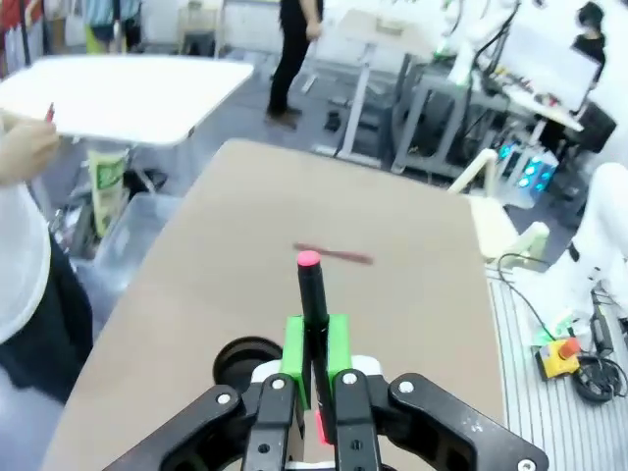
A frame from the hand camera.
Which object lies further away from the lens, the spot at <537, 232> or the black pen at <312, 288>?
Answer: The spot at <537, 232>
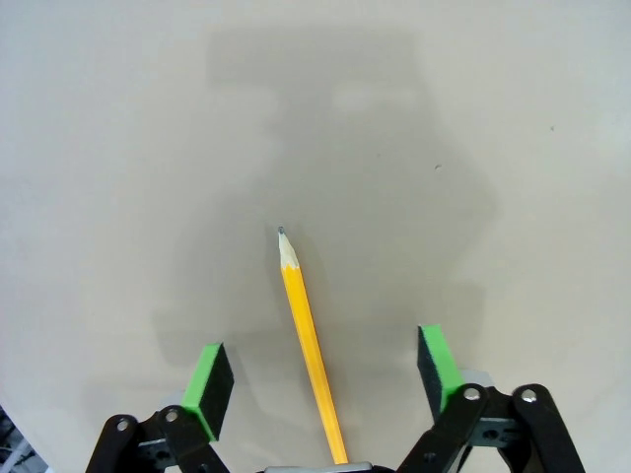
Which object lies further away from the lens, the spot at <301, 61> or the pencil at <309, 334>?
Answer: The pencil at <309, 334>
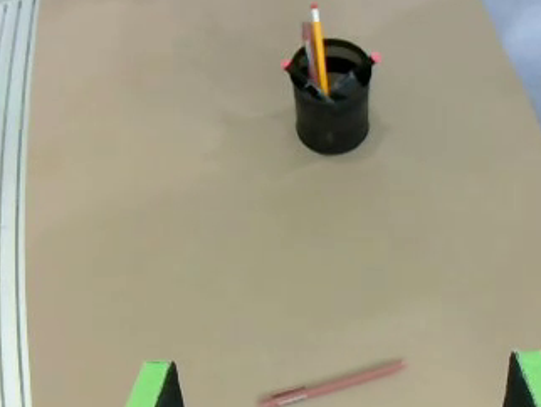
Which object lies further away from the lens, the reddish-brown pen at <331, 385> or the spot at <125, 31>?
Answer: The spot at <125, 31>
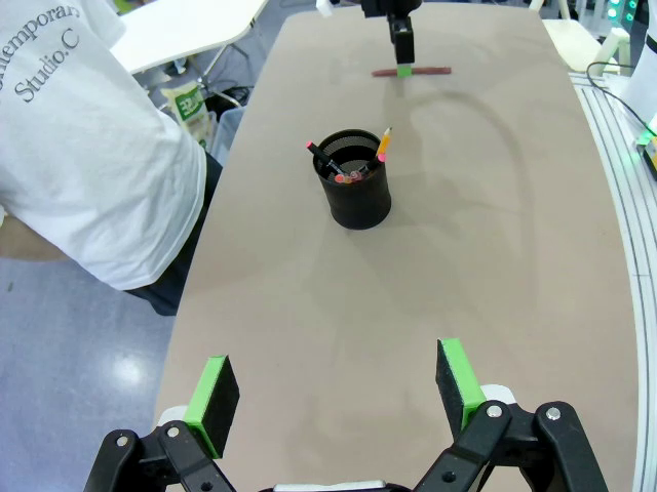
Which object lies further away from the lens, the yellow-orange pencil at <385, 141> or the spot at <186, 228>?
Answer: The spot at <186, 228>
